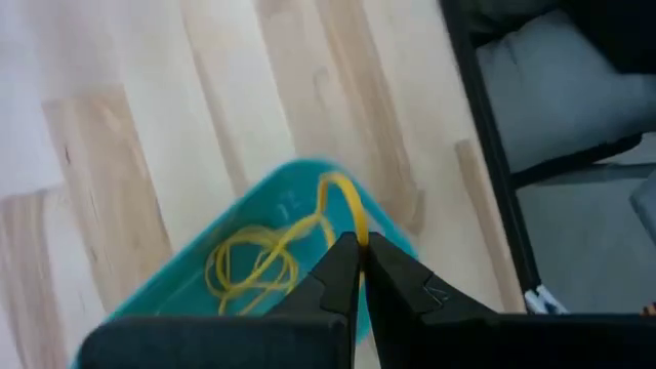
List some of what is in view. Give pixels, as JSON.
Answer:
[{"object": "yellow rubber band", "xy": [359, 213]}]

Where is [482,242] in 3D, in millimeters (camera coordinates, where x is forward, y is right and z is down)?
(254, 116, 42)

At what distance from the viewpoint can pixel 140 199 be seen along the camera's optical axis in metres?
0.195

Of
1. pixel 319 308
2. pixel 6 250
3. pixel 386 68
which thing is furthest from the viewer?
pixel 386 68

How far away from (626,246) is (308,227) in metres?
0.296

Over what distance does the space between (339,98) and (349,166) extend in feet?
0.156

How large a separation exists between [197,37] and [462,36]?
19.4cm

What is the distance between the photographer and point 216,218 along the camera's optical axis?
0.649 ft

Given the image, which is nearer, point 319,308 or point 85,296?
point 319,308

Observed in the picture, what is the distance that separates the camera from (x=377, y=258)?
0.084 m

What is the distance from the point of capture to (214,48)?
8.29 inches

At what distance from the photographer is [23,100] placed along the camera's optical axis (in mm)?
183

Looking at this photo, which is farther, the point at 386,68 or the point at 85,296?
the point at 386,68

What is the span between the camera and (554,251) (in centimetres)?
26.9

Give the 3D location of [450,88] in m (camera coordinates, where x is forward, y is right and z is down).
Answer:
(0.253, 0.092, -0.076)

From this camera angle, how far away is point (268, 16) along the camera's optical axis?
22.0 centimetres

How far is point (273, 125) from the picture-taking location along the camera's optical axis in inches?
8.57

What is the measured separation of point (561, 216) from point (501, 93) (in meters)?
0.114
